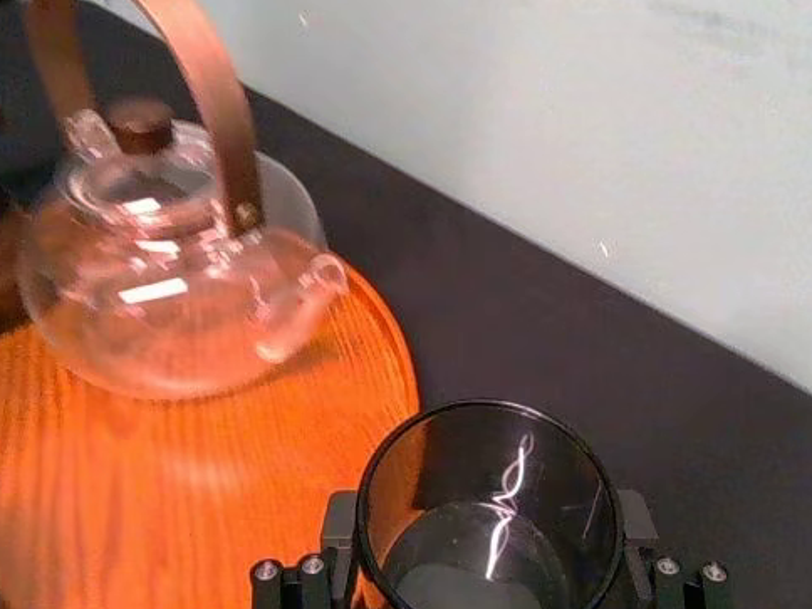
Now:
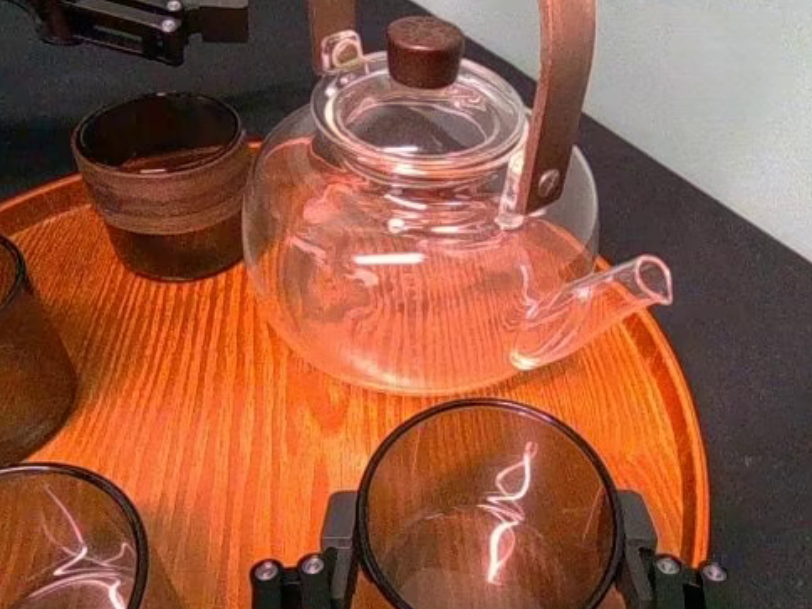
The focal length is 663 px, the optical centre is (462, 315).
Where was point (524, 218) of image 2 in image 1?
[241, 243]
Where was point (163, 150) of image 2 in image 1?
out of view
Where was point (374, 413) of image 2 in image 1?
[162, 418]
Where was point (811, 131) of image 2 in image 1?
[506, 138]
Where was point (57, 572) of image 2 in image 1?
out of view
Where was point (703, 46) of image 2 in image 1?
[420, 78]
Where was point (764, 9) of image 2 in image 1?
[453, 47]
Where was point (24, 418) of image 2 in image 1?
out of view
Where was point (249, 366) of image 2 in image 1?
[50, 401]
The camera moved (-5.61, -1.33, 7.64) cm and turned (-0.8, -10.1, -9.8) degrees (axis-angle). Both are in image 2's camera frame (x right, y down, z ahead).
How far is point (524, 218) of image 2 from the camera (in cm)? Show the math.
Match in image 1: (241, 243)
Lens distortion: small
Corrected for the turn = (241, 243) rotated by (0.8, 10.1, 9.8) degrees = (379, 211)
Disparity in x = 379 - 524 = -145 px
Pixels from centre = 379 - 462 = -83 px
Depth = (focal length * move right - pixels from centre * move ahead) / disparity = (663 * (-5.61) - (-83) * 7.64) / (-145) = (-3719.43 - (-634.12)) / (-145) = -3085.31 / (-145) = 21.3 cm
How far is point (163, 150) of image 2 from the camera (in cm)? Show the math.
Match in image 1: out of view, so can't triangulate
Depth by eye ≈ 31.1 cm
